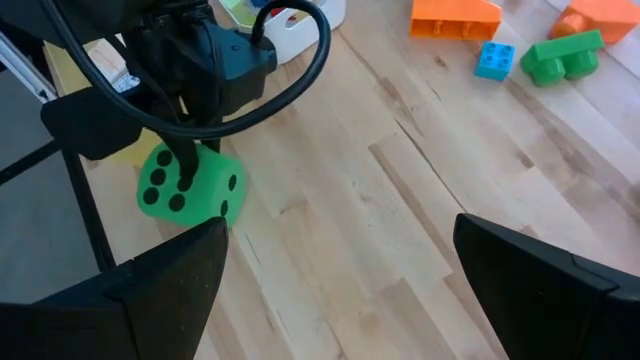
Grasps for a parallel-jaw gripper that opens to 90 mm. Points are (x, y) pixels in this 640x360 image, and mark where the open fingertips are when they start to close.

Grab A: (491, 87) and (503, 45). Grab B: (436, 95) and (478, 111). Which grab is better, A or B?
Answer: A

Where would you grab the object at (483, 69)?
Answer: [[470, 61], [512, 70]]

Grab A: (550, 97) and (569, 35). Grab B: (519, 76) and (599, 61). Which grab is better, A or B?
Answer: B

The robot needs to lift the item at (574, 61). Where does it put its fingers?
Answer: [[529, 44], [593, 88]]

